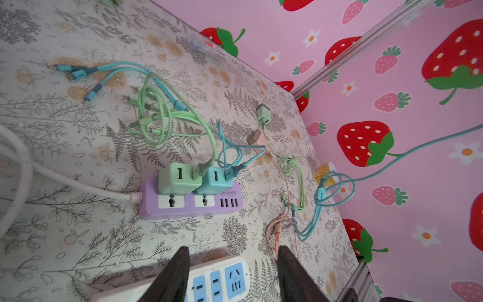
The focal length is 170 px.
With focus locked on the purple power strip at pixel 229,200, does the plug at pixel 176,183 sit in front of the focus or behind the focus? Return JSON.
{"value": "in front of the focus"}
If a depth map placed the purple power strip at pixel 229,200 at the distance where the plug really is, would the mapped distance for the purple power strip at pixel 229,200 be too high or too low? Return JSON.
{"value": "too low"}
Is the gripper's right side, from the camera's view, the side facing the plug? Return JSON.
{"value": "no"}
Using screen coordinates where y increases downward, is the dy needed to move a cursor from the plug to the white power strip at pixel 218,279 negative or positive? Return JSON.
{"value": "positive"}
